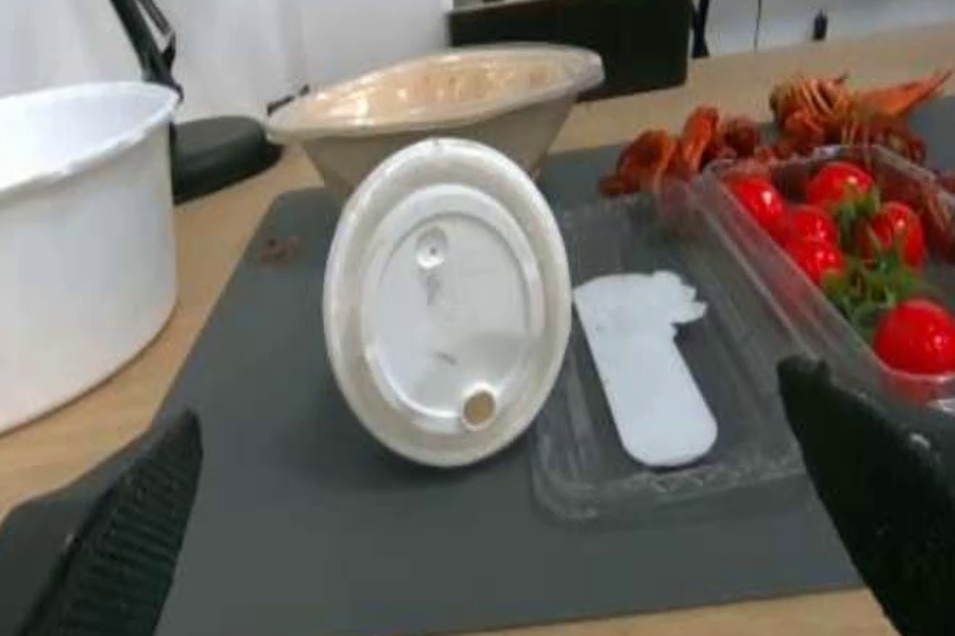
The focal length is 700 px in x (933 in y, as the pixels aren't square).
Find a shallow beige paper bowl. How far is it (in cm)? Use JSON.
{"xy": [339, 126], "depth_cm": 39.3}
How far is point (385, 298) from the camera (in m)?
0.24
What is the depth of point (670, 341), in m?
0.30
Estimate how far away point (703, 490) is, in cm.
22.4
